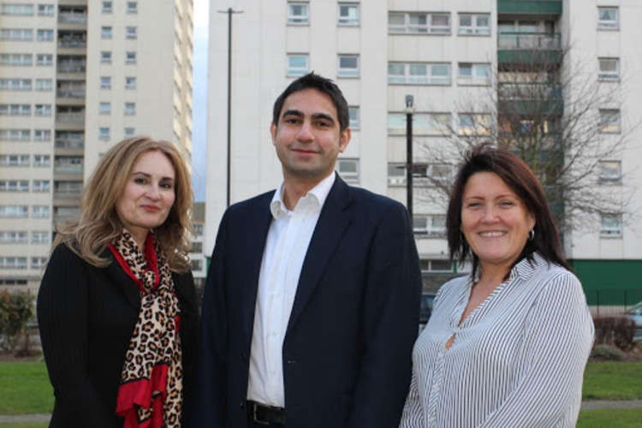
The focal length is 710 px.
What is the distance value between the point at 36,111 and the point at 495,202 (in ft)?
237

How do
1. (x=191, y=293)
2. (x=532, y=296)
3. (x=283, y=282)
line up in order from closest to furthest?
(x=532, y=296) → (x=283, y=282) → (x=191, y=293)

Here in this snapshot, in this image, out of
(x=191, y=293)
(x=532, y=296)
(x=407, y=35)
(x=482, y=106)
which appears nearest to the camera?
(x=532, y=296)

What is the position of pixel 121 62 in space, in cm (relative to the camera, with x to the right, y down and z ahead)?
(-1895, -1440, 6700)

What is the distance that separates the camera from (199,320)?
4.50 metres

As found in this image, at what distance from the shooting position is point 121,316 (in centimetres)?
390

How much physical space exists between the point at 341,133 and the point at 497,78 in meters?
21.1

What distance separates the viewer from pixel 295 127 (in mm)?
3971

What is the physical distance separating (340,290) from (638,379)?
10801mm

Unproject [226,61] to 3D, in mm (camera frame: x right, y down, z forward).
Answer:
(-5286, -8539, 39500)

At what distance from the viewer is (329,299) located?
365 centimetres

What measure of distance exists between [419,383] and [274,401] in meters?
0.77

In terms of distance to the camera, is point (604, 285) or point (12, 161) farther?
point (12, 161)

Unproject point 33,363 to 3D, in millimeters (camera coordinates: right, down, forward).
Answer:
(-5948, 3094, 14641)

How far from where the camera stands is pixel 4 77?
6888cm

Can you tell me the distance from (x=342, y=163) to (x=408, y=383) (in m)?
36.9

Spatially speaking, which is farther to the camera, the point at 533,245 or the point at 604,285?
the point at 604,285

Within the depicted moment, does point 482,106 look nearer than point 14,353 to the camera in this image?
No

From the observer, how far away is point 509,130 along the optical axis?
23.0m

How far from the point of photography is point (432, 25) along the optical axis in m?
42.4

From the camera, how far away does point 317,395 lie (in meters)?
3.61

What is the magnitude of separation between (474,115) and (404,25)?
16.6 m

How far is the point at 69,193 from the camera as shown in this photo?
68.8 m
